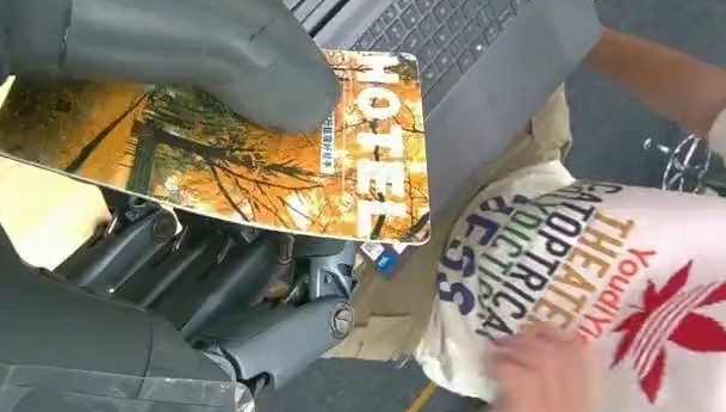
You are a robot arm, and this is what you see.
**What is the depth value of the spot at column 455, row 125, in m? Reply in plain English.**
From the viewpoint of this photo, the spot at column 455, row 125 is 0.51 meters away.

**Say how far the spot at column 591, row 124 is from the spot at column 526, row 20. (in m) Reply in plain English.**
The actual distance between the spot at column 591, row 124 and the spot at column 526, row 20 is close to 1.54 meters.

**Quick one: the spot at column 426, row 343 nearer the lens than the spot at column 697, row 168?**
Yes

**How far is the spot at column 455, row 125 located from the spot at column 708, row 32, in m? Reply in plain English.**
A string stretched from the spot at column 455, row 125 to the spot at column 708, row 32 would measure 2.11 meters.

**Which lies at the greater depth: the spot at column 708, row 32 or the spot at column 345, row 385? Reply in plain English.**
Between the spot at column 708, row 32 and the spot at column 345, row 385, the greater distance from the camera belongs to the spot at column 708, row 32.

